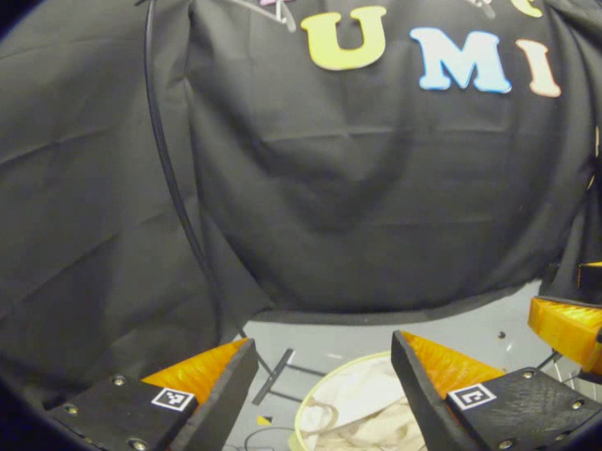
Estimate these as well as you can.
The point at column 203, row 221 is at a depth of 93.7 cm.
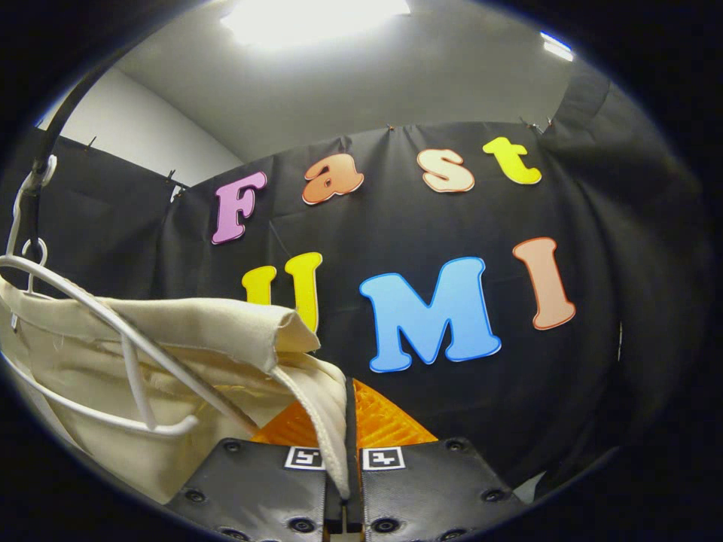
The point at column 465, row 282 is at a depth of 57.0 cm.
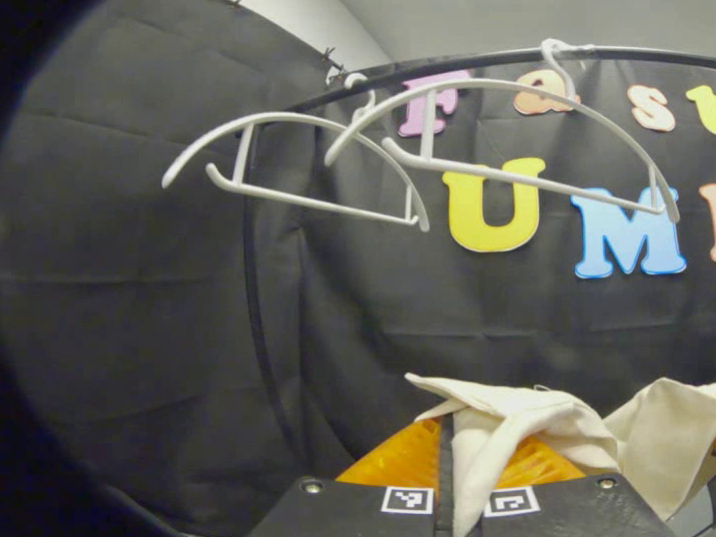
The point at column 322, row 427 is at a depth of 94.0 cm.
